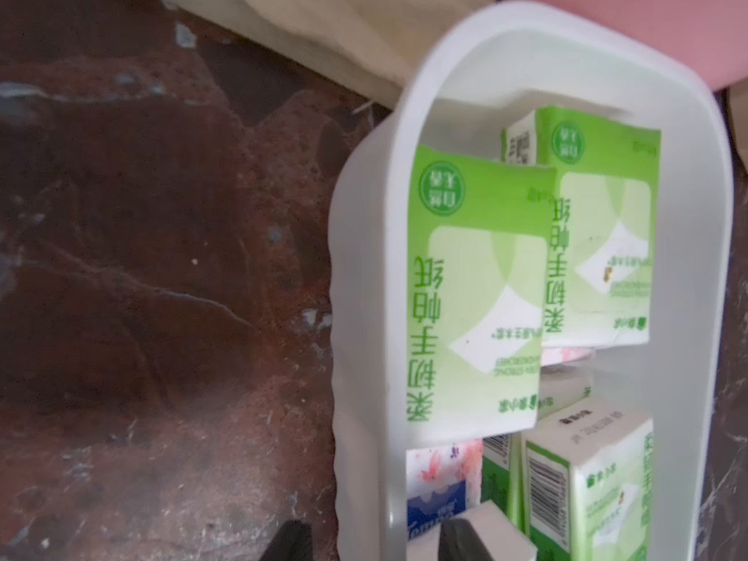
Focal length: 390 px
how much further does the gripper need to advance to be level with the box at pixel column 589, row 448 roughly 4.4 cm
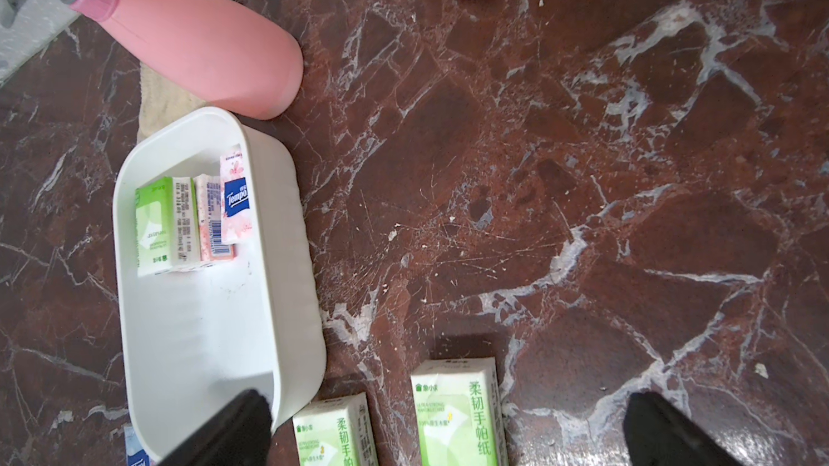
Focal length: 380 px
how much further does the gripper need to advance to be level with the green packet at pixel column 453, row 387 roughly 10.2 cm
